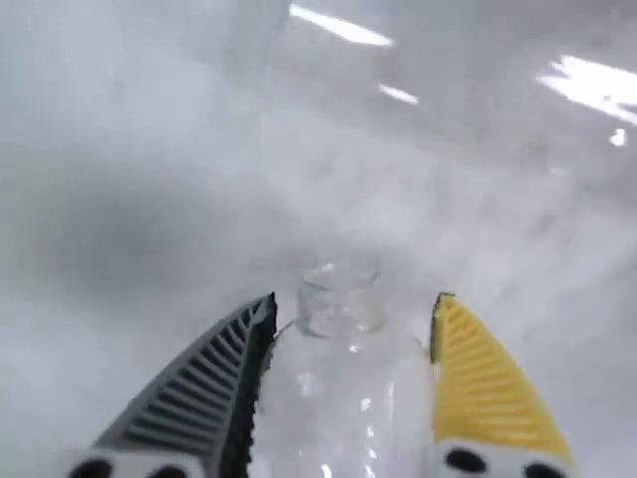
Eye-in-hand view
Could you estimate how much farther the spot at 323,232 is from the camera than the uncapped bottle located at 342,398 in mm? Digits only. 23
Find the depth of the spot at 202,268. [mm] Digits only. 128
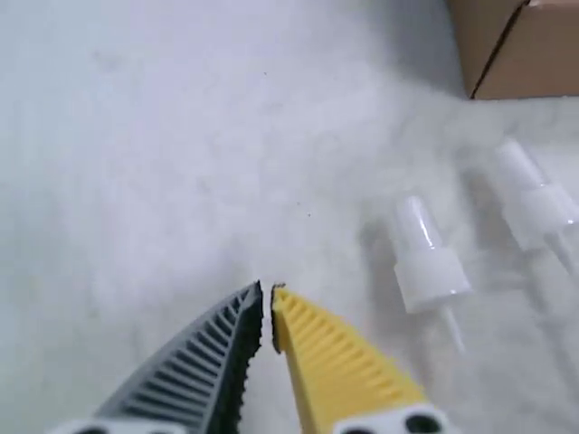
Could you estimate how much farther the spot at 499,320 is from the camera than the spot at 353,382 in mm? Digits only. 63
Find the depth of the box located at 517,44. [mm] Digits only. 153
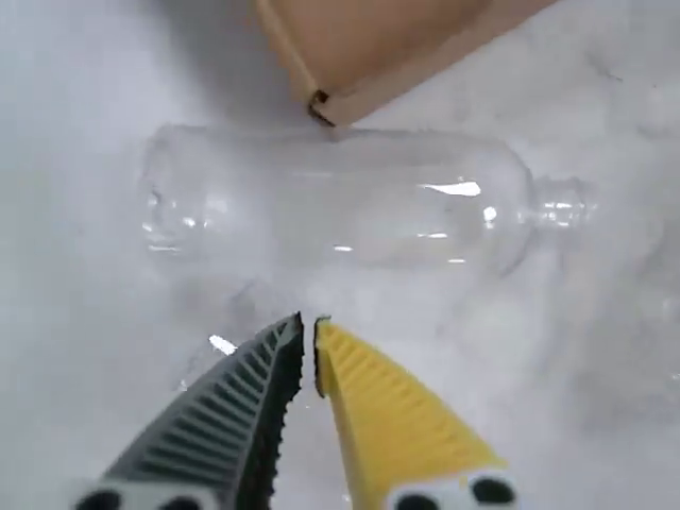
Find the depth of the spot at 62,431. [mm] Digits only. 177
